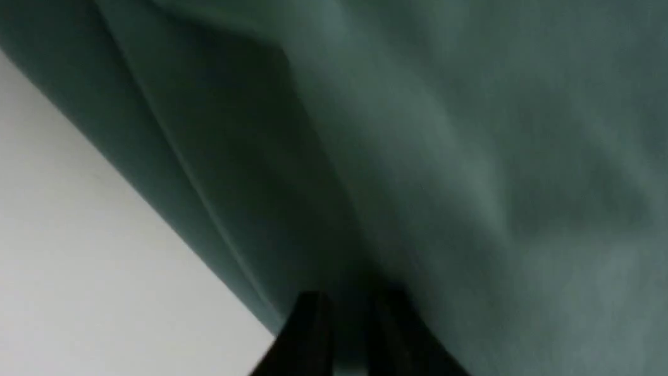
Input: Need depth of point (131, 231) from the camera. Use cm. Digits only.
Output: 16.4
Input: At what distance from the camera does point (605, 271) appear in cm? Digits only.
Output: 13.2
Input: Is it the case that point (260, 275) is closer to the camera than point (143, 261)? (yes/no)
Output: Yes
